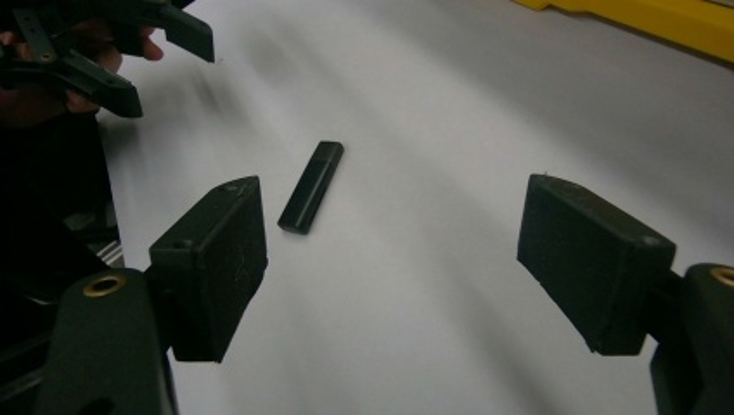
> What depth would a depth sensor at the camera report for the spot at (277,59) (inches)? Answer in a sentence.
The range from the camera to the spot at (277,59) is 12.5 inches.
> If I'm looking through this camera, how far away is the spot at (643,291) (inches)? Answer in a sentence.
The spot at (643,291) lies at roughly 2.8 inches from the camera.
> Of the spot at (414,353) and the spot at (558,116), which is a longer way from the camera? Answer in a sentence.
Of the spot at (414,353) and the spot at (558,116), the more distant from the viewpoint is the spot at (558,116).
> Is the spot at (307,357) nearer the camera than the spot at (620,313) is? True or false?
False.
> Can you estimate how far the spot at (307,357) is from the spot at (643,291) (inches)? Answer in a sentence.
The distance separating the spot at (643,291) and the spot at (307,357) is roughly 5.5 inches.
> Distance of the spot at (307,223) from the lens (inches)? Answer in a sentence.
The z-distance from the camera to the spot at (307,223) is 8.2 inches.
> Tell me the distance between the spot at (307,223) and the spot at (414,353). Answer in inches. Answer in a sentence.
A straight line from the spot at (307,223) to the spot at (414,353) would be 3.6 inches long.
